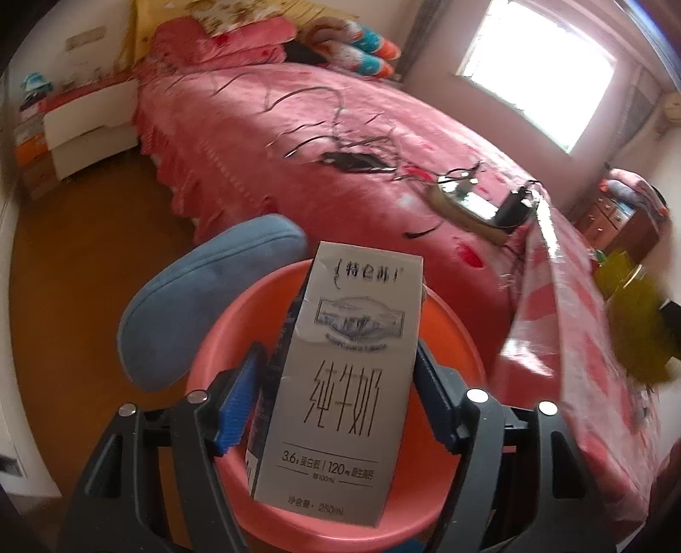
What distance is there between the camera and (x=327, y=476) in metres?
0.07

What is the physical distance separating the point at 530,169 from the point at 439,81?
131.8 centimetres

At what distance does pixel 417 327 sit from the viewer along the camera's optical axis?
0.350ft

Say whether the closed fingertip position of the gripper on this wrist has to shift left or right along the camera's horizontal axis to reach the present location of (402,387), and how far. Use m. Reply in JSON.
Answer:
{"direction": "right", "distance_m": 0.026}

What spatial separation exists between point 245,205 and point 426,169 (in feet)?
1.29

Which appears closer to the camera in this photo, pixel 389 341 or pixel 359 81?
pixel 389 341

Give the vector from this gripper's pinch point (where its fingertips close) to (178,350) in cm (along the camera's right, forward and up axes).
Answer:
(-14.1, 6.6, -3.0)

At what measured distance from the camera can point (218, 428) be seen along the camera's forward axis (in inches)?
2.49

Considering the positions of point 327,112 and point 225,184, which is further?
point 327,112

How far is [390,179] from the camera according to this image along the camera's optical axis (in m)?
0.42

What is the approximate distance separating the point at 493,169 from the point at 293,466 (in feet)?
3.33

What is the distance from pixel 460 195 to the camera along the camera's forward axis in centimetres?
41.7

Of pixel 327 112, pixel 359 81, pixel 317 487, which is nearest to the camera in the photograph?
pixel 317 487

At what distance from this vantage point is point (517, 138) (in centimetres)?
185.3

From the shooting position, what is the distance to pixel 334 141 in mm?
457

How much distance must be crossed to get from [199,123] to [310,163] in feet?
1.20

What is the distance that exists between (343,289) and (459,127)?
1630 mm

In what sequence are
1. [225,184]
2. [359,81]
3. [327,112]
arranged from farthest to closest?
[359,81] → [327,112] → [225,184]

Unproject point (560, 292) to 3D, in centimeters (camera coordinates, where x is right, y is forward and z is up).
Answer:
(21.9, 18.6, -1.4)

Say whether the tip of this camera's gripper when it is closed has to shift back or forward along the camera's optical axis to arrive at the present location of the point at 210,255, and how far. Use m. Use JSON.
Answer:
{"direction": "forward", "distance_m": 0.088}

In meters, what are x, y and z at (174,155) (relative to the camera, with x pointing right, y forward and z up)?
(-0.464, 0.580, 0.352)

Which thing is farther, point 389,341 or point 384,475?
point 389,341

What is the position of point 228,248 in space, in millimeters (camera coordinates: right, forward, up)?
(-103, 231, 28)

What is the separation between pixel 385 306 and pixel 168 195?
110.6 cm

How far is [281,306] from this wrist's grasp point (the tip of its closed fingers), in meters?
0.08

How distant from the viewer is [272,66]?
39.65 inches

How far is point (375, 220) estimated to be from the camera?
1.095ft
